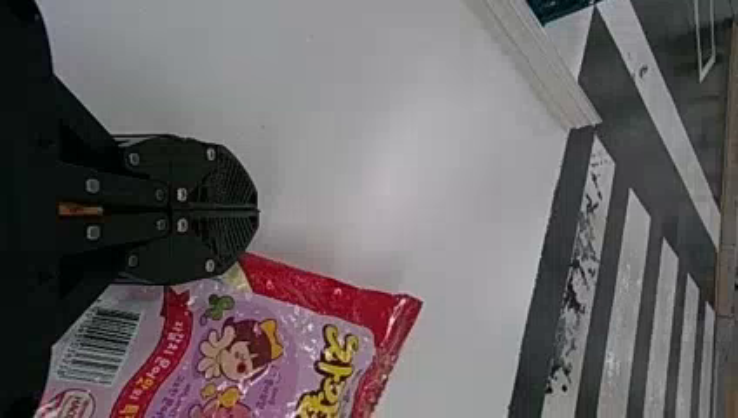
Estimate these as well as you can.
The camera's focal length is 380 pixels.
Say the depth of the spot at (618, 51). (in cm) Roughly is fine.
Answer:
It's about 282 cm away.
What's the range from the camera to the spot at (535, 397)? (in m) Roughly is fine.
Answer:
Its depth is about 1.92 m.
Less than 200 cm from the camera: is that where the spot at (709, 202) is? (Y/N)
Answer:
N
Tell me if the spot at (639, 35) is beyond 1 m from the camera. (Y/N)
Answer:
Y
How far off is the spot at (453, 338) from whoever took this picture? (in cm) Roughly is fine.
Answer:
The camera is 36 cm from the spot at (453, 338).
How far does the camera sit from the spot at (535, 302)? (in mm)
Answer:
Looks like 1938 mm.
